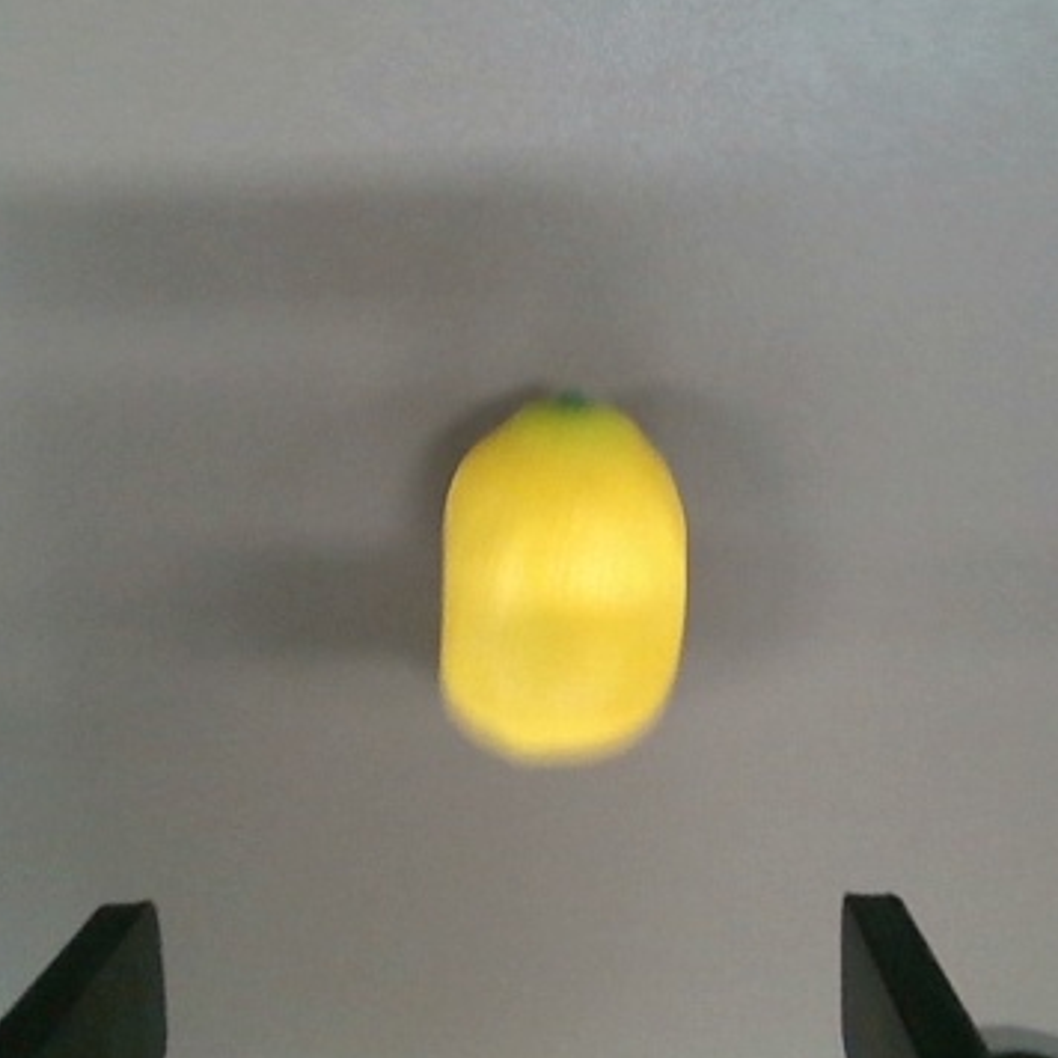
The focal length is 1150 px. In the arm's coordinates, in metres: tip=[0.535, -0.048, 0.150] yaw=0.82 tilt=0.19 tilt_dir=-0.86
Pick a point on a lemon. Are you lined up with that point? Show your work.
Lemon: pixel (566, 539)
Where the gripper would land: (531, 652)
Offset right in the picture ~ 0.007 m
Offset up in the picture ~ 0.025 m
Picture right, in the arm's axes = (cos(yaw), sin(yaw)) = (cos(0.82), sin(0.82)) = (0.682, 0.731)
Picture up, in the arm's axes = (-sin(yaw), cos(yaw)) = (-0.731, 0.682)
Move = offset right * picture right + offset up * picture up = 0.007 * (0.682, 0.731) + 0.025 * (-0.731, 0.682) = (-0.014, 0.022) m
Goal = tip + move = (0.535, -0.048) + (-0.014, 0.022) = (0.521, -0.026) m
Length of the move = sqrt((-0.014)**2 + 0.022**2) = 0.026 m
Lined up (within 0.02 m)? 0.026 >= 0.02, so no
